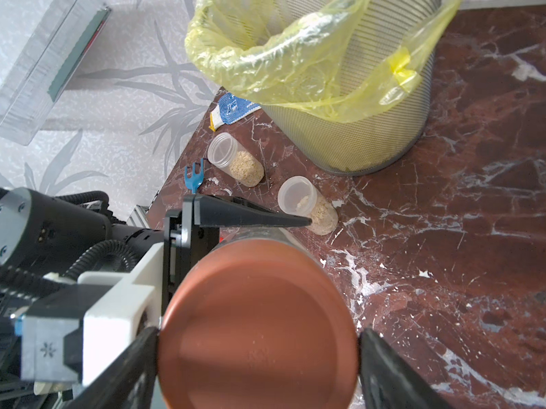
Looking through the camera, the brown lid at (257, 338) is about 3.4 inches away.
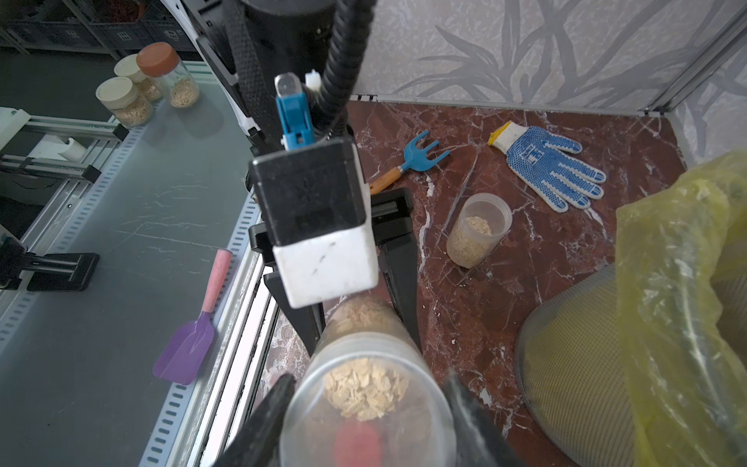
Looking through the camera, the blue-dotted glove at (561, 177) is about 19.7 inches away.
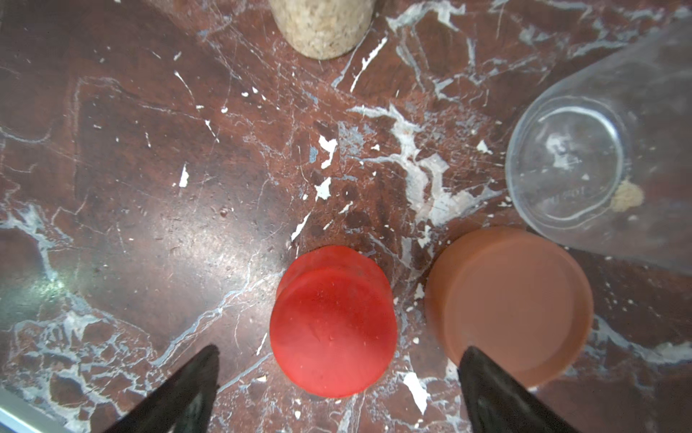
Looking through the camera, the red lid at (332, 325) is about 4.8 inches away.
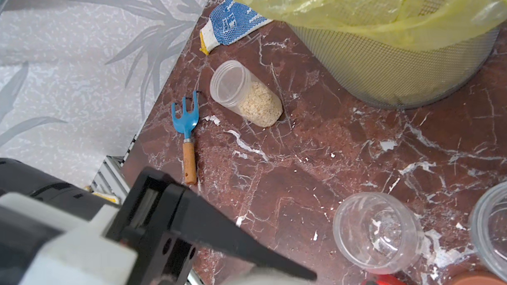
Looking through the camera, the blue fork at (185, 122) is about 23.7 inches away.
